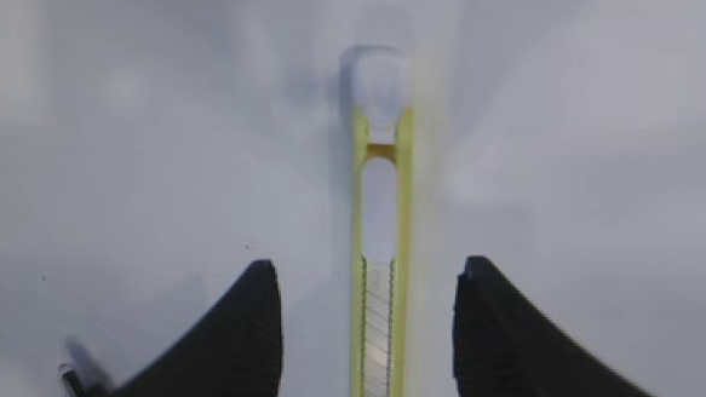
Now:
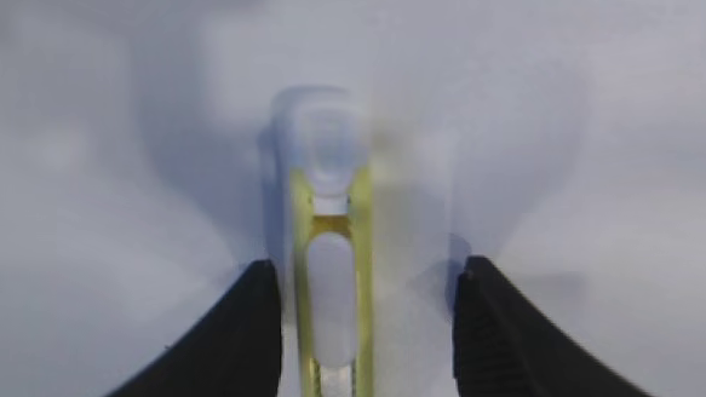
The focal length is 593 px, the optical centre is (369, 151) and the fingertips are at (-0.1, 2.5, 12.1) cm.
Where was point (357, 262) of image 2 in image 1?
[399, 184]
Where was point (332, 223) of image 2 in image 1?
[382, 150]
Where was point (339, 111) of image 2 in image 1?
[393, 63]
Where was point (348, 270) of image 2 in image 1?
[392, 188]
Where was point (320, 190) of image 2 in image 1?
[374, 124]
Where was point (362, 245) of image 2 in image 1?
[404, 174]
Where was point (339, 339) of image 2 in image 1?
[382, 242]
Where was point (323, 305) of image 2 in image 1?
[371, 214]
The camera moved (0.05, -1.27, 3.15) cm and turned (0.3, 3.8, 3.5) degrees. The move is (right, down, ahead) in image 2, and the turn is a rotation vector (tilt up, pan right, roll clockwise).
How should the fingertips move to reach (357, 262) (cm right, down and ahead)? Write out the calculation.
Same point in image 1: (399, 184)
Lens distortion: small
Corrected for the turn = (399, 184) rotated by (-0.3, -3.8, -3.5) degrees = (362, 186)
Parallax in y = 186 − 262 = -76 px
Pixels from centre = 186 − 151 = 35 px
Depth = (focal length × move down − pixels from centre × move ahead) / parallax = (593 × (-1.27) − 35 × 3.15) / (-76) = (-753.11 − 110.25) / (-76) = -863.36 / (-76) = 11.4 cm
Right of the camera = (x − centre x) × depth / focal length = (357 − 369) × 11.4 / 593 = -0.2 cm
Down from the camera = (y − centre y) × depth / focal length = (262 − 151) × 11.4 / 593 = 2.1 cm
Offset = (right, down, depth) − fingertips = (-0.2, 2.1, 11.4) − (-0.1, 2.5, 12.1) = (-0.1, -0.4, -0.7) cm
Is that point where the fingertips would close? yes
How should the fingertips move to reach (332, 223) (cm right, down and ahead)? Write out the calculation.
Same point in image 1: (382, 150)
Lens distortion: small
Corrected for the turn = (382, 150) rotated by (-0.3, -3.8, -3.5) degrees = (343, 154)
Parallax in y = 154 − 223 = -69 px
Pixels from centre = 154 − 151 = 3 px
Depth = (focal length × move down − pixels from centre × move ahead) / parallax = (593 × (-1.27) − 3 × 3.15) / (-69) = (-753.11 − 9.45) / (-69) = -762.56 / (-69) = 11.1 cm
Right of the camera = (x − centre x) × depth / focal length = (332 − 369) × 11.1 / 593 = -0.7 cm
Down from the camera = (y − centre y) × depth / focal length = (223 − 151) × 11.1 / 593 = 1.3 cm
Offset = (right, down, depth) − fingertips = (-0.7, 1.3, 11.1) − (-0.1, 2.5, 12.1) = (-0.6, -1.2, -1.0) cm
Is that point where the fingertips would close? maybe
